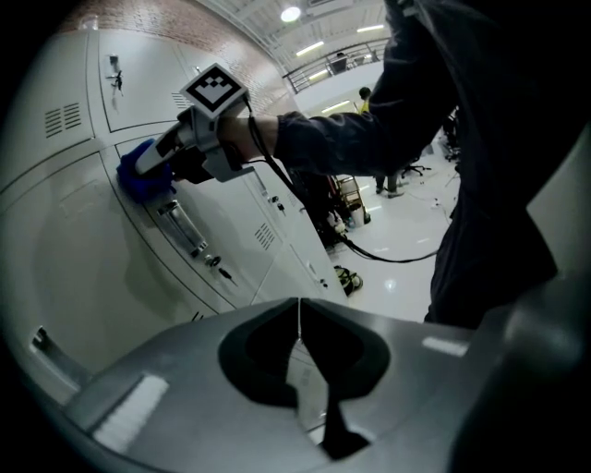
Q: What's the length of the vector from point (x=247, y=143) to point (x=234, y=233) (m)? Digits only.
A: 0.196
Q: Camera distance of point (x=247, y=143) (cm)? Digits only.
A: 17.5
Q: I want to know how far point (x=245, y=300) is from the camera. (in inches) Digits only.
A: 11.0
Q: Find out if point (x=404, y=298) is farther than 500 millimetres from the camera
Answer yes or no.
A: Yes.
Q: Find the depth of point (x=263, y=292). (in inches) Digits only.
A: 13.0
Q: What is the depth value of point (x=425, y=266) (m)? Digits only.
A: 0.902
